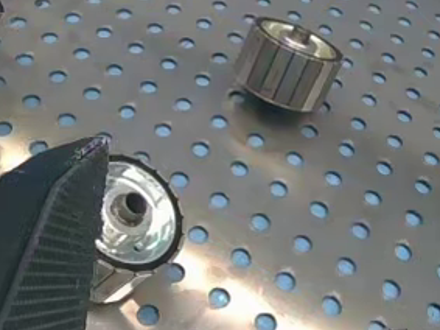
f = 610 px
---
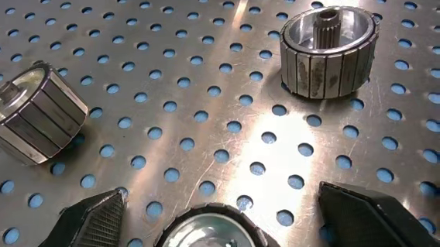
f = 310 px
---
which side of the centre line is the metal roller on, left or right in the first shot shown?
right
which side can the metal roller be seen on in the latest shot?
left
